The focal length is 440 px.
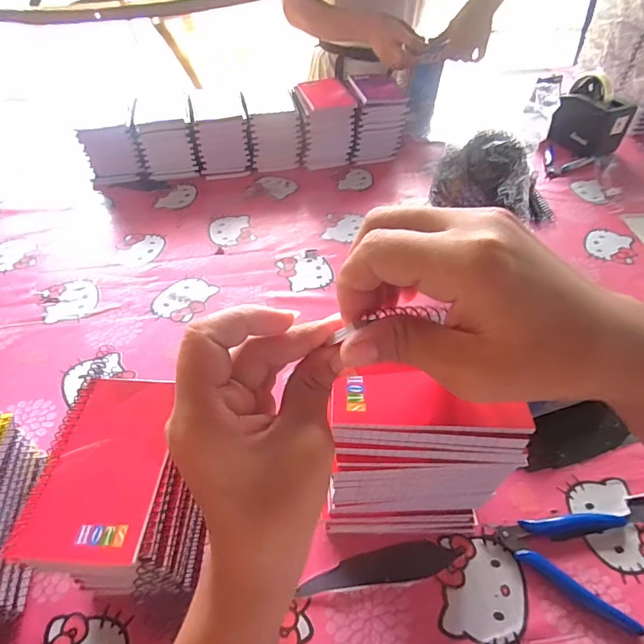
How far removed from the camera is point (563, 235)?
2.257ft

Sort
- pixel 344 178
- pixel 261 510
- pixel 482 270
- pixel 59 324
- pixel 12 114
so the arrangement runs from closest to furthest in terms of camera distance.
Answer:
pixel 482 270, pixel 261 510, pixel 59 324, pixel 344 178, pixel 12 114

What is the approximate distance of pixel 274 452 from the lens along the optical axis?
178 millimetres

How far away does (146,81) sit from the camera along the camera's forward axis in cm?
157.0

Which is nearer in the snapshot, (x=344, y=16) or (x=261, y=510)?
(x=261, y=510)

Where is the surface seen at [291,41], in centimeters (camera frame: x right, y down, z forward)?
(-10.1, -92.1, 143.8)

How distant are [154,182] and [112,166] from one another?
73mm

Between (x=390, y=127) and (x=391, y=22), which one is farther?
(x=391, y=22)

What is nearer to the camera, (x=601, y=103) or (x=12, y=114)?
(x=601, y=103)

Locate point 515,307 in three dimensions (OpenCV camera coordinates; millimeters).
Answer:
(67, -5, 151)

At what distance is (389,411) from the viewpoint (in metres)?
0.291

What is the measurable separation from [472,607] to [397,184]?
65.2 cm

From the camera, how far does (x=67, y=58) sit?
1514 millimetres

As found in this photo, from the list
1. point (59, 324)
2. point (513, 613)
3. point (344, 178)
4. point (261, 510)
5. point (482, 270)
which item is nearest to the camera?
point (482, 270)

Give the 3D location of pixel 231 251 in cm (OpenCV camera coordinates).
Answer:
(-13.7, -10.6, 66.4)

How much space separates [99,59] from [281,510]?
1.810 metres

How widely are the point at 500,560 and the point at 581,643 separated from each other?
0.239ft

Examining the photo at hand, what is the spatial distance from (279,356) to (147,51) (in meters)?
1.716

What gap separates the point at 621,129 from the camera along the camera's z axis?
0.841 meters

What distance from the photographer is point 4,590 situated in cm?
33.1

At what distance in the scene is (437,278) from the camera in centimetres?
15.5

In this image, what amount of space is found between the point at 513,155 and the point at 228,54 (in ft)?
4.144

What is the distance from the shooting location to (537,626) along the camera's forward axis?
0.341 meters
